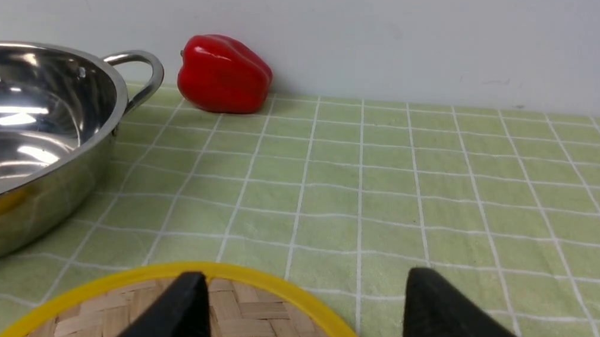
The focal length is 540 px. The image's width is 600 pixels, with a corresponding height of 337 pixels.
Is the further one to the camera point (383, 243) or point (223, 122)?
point (223, 122)

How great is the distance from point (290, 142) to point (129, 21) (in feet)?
0.71

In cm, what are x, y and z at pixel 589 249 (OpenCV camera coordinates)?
(17.3, 4.9, 33.2)

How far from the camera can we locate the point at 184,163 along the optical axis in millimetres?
392

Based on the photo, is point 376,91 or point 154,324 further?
point 376,91

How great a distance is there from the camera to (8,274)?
0.28 meters

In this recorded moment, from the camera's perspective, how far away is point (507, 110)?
19.83 inches

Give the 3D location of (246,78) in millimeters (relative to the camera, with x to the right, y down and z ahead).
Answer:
(-46, -78, 460)

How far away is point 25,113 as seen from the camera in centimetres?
42.4

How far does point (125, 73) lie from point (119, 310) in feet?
1.22

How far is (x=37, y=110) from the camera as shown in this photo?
16.68 inches

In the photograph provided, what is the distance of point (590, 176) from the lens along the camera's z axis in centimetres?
40.7

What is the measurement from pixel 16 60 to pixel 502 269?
37.9cm

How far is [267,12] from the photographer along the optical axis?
49.2 cm

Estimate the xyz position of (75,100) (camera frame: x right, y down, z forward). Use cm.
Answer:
(-17.4, -5.3, 41.1)

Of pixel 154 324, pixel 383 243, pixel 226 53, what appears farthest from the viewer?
pixel 226 53

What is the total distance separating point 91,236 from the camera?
31.2cm

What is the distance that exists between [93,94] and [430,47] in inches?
11.54

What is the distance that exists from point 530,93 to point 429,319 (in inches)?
18.38

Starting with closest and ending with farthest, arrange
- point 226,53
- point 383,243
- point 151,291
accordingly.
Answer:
point 151,291 < point 383,243 < point 226,53

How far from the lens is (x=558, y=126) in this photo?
1.568 ft

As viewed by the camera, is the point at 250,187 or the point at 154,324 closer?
the point at 154,324

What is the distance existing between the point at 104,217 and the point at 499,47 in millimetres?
363
